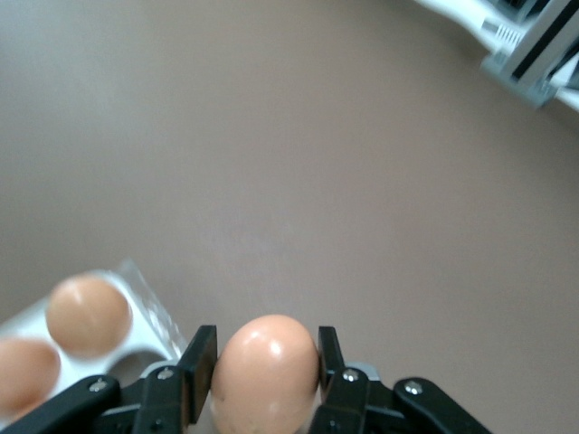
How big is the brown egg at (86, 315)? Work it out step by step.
True span ≈ 4.6 cm
Endpoints: (57, 286), (116, 345)
Span in the image = √((116 - 57)² + (345 - 286)²) = 83 px
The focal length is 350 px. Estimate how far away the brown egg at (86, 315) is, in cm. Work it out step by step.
Distance from the camera = focal length × true span / span in the image = 350 × 4.6 / 83 = 19.4 cm
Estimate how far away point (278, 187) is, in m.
0.305
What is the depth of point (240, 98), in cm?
34.8
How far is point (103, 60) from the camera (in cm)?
35.5
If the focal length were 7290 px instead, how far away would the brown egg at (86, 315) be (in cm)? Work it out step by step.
Distance from the camera = focal length × true span / span in the image = 7290 × 4.6 / 83 = 404.0 cm
